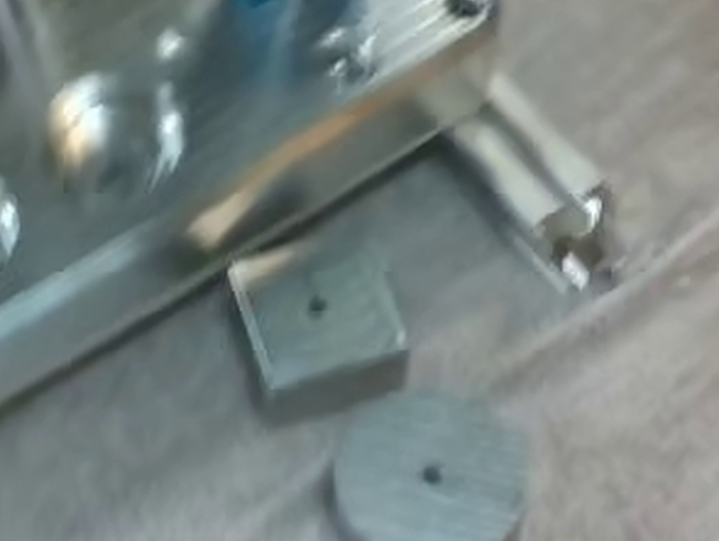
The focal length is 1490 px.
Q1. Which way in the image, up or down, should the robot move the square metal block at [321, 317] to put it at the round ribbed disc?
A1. down

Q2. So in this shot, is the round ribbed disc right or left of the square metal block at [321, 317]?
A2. right

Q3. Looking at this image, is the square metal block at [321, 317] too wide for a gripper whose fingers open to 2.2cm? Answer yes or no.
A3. yes

